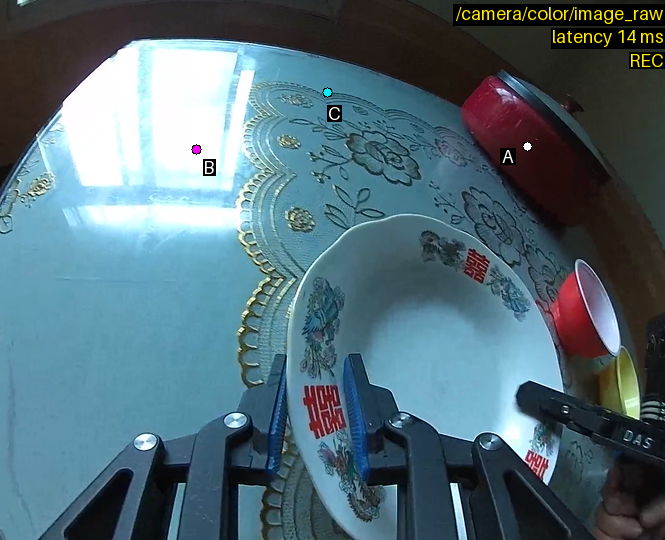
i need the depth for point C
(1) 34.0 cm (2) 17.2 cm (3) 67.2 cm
(1) 34.0 cm
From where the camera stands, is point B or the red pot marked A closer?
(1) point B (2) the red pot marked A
(1) point B
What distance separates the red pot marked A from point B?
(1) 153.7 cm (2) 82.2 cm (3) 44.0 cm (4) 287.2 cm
(3) 44.0 cm
